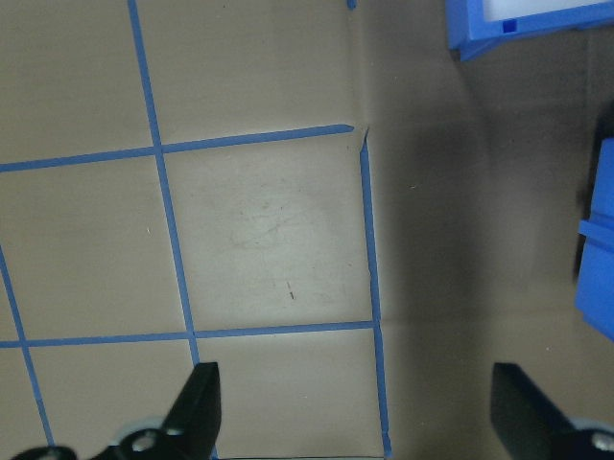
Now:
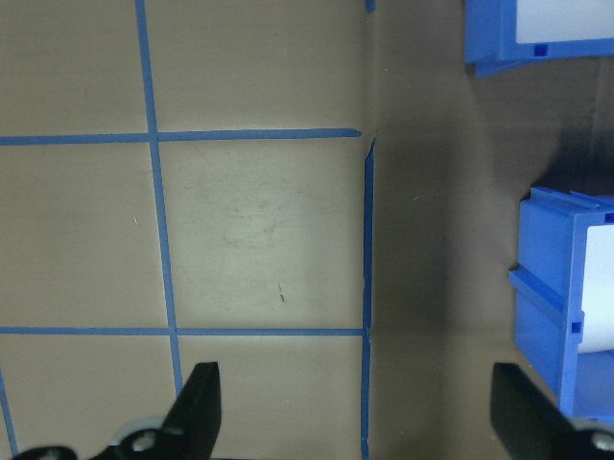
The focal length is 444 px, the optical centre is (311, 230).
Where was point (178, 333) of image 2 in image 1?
[196, 336]
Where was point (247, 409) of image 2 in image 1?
[267, 407]
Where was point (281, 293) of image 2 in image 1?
[290, 291]
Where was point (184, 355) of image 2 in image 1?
[203, 357]
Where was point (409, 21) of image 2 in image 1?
[390, 15]
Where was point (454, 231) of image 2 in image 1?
[455, 216]
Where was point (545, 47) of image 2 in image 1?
[514, 23]
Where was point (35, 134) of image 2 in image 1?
[51, 157]
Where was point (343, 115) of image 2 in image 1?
[335, 112]
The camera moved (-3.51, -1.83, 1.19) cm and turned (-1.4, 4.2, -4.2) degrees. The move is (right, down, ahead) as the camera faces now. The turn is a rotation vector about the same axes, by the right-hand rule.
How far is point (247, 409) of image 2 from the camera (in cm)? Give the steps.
In image 1: (267, 407)
Lens distortion: small
With the camera's turn undone = (267, 407) rotated by (1.4, -4.2, 4.2) degrees = (222, 392)
Parallax in x = 222 - 247 = -25 px
Pixels from centre = 222 - 311 = -89 px
Depth = (focal length × move right - pixels from centre × move ahead) / parallax = (444 × (-3.51) - (-89) × 1.19) / (-25) = (-1558.44 - (-105.91)) / (-25) = -1452.53 / (-25) = 58.1 cm
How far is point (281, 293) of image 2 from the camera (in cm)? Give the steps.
In image 1: (290, 291)
Lens distortion: small
With the camera's turn undone = (290, 291) rotated by (1.4, -4.2, 4.2) degrees = (253, 277)
Parallax in x = 253 - 281 = -28 px
Pixels from centre = 253 - 311 = -58 px
Depth = (focal length × move right - pixels from centre × move ahead) / parallax = (444 × (-3.51) - (-58) × 1.19) / (-28) = (-1558.44 - (-69.02)) / (-28) = -1489.42 / (-28) = 53.2 cm
